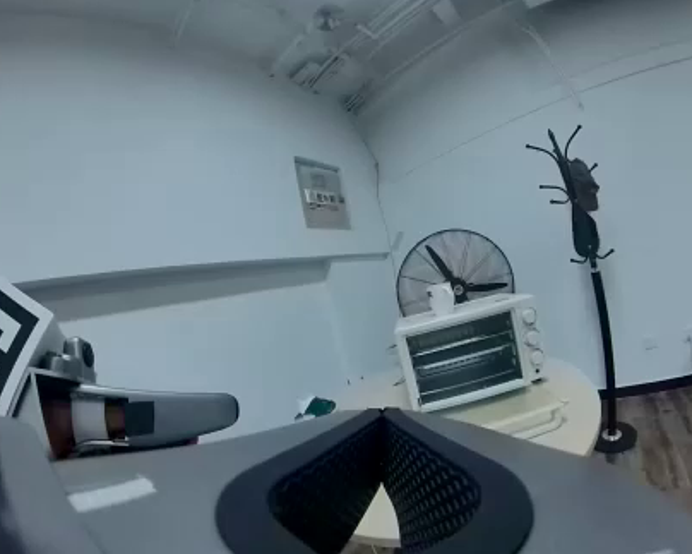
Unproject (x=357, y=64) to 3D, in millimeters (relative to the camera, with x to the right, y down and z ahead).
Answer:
(34, -1796, 1867)

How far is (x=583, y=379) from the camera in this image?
503mm

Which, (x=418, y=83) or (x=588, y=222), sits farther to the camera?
(x=418, y=83)

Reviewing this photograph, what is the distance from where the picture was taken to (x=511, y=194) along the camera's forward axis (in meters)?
1.535

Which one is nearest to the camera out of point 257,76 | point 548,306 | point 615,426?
point 615,426

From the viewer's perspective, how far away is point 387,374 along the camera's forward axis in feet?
3.776

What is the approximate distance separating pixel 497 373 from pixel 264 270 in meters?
1.354

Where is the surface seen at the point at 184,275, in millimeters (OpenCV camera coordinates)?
(-834, -13, 1265)

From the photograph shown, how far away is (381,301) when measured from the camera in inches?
81.63

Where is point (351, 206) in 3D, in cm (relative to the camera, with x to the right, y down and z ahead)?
(4.1, -56.1, 204.8)

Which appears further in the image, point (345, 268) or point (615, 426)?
point (345, 268)

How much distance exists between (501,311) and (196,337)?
4.414 ft

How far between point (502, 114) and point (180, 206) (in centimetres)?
212.2

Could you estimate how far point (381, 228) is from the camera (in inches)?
87.33

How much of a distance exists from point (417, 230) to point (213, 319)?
1.628 meters

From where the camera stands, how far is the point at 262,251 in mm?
1446

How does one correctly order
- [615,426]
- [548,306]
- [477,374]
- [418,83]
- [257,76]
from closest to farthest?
[477,374], [615,426], [548,306], [257,76], [418,83]

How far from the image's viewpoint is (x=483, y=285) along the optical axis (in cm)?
146.1

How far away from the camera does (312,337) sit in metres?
1.687

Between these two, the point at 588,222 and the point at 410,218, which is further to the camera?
the point at 410,218

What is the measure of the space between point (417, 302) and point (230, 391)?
118.7 cm

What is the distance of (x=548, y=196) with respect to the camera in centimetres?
135.2

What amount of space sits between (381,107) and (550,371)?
8.317 ft
